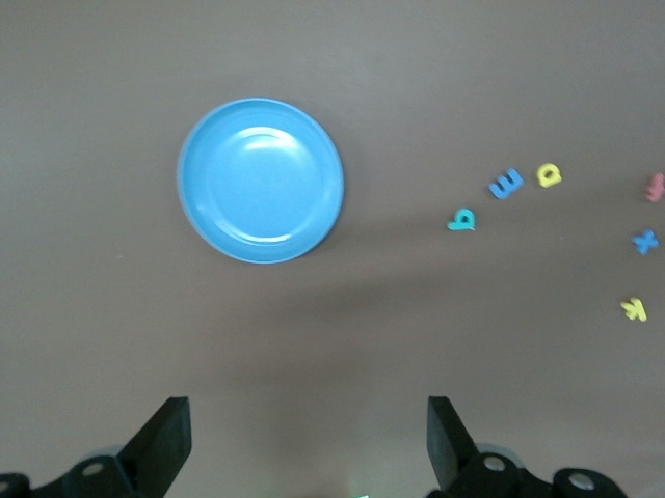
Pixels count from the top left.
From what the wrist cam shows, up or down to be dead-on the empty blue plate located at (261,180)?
Up.
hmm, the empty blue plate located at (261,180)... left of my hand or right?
Left.
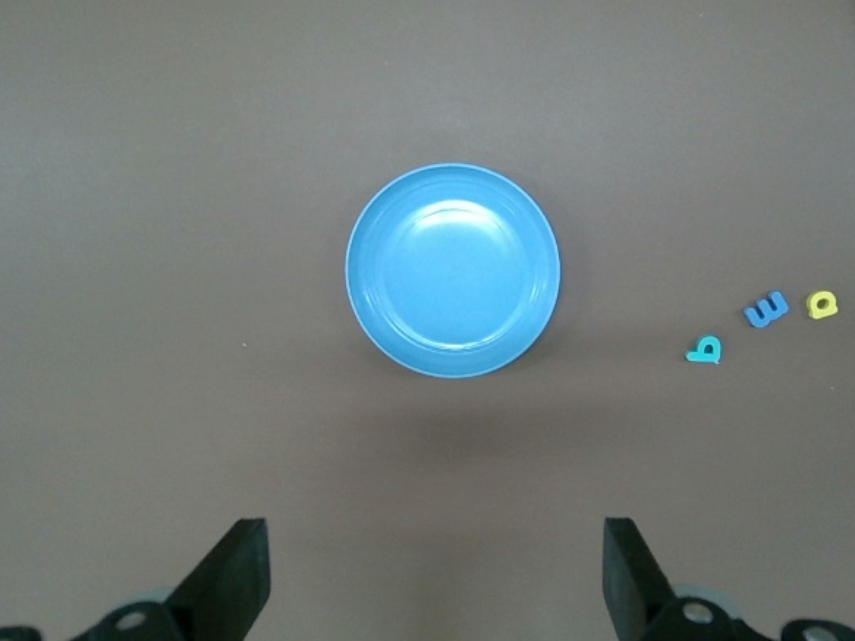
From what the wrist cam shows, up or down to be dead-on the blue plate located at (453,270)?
Up.
